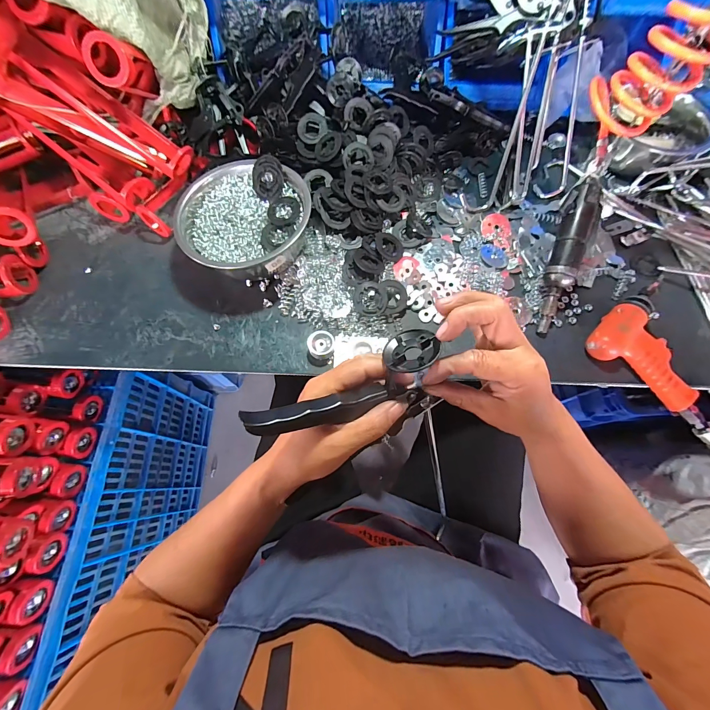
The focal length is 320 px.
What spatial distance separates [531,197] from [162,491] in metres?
0.97

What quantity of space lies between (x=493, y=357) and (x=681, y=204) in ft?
1.99

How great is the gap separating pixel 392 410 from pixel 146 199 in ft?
1.72

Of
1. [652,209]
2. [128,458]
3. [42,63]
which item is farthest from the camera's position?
[128,458]

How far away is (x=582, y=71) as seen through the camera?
60.7 centimetres

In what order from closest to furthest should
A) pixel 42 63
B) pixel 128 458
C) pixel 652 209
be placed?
pixel 42 63
pixel 652 209
pixel 128 458

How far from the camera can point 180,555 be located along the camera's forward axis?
0.28 metres

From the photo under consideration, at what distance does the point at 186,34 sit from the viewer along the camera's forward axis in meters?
0.49

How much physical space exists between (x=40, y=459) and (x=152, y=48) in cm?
60.3

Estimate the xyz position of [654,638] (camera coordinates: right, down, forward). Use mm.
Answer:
(208, 197, 224)

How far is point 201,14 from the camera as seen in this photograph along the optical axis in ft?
1.58

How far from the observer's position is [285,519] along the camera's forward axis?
1.407 ft

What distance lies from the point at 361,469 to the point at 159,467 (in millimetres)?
503

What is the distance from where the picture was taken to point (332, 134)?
0.51 m

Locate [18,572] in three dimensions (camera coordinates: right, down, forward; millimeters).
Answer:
(-488, 315, 467)

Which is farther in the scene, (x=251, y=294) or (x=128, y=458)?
(x=128, y=458)

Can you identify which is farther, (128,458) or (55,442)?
(128,458)

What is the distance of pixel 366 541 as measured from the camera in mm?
345

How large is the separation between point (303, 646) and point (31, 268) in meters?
0.60

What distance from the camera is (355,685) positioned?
0.639 feet

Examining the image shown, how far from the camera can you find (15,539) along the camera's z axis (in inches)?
16.46

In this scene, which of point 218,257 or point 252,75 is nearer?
point 218,257

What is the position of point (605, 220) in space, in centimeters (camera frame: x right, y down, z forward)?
(42.6, -22.9, 54.7)
